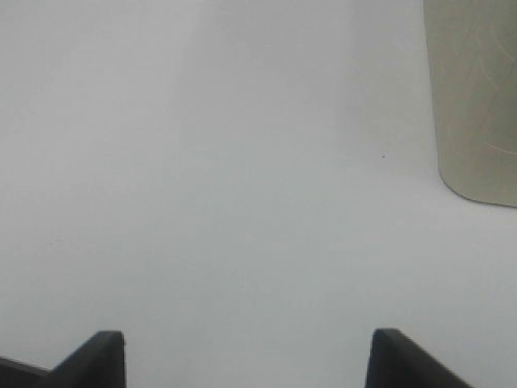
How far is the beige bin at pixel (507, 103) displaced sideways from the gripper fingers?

right by 17.7 centimetres

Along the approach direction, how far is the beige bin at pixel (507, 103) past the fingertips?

25.0 centimetres

